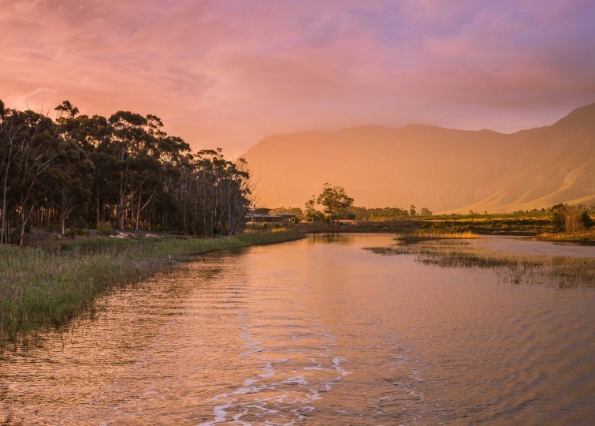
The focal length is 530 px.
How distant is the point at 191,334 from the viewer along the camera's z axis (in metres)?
15.7

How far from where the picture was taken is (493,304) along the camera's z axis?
21.3 m

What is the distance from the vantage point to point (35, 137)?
46241 millimetres

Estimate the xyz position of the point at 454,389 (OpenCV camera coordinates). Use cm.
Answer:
(323, 362, 1097)

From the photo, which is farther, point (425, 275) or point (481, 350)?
point (425, 275)

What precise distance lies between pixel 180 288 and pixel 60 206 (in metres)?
39.8

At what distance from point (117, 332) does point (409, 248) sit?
4780 cm

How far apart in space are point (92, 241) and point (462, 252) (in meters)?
34.1

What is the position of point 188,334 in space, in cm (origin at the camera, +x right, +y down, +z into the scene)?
(-320, 358, 1567)

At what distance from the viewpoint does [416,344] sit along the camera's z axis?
48.8 feet

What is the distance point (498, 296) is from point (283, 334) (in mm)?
11922

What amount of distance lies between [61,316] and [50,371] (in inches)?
236

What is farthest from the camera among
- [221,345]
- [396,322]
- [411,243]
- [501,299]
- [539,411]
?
[411,243]

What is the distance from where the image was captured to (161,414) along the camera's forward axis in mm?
9441

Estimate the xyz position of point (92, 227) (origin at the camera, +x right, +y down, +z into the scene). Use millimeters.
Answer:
(-27447, 1959, 71299)

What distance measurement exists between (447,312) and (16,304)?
1465 centimetres

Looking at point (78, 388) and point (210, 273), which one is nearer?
point (78, 388)

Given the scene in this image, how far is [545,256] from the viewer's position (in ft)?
150

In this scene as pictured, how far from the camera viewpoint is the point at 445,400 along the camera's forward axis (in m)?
10.3

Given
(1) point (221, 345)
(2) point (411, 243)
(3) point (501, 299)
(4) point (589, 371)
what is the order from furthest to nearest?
(2) point (411, 243) → (3) point (501, 299) → (1) point (221, 345) → (4) point (589, 371)

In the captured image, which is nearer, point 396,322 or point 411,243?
point 396,322

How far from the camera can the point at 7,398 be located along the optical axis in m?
10.0

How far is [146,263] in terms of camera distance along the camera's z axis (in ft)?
106
